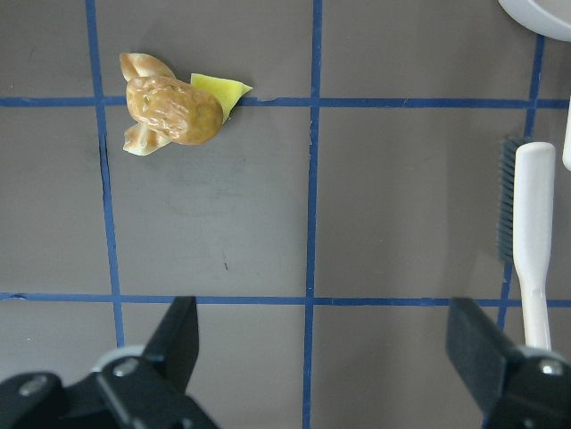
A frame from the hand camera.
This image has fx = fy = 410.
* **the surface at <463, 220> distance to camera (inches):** 18.7
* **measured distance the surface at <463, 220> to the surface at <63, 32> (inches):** 19.1
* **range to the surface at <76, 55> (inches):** 17.4
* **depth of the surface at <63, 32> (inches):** 17.2
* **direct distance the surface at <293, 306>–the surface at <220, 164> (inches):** 7.3
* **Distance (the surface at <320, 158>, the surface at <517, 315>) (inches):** 11.8
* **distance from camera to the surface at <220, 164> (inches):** 18.3
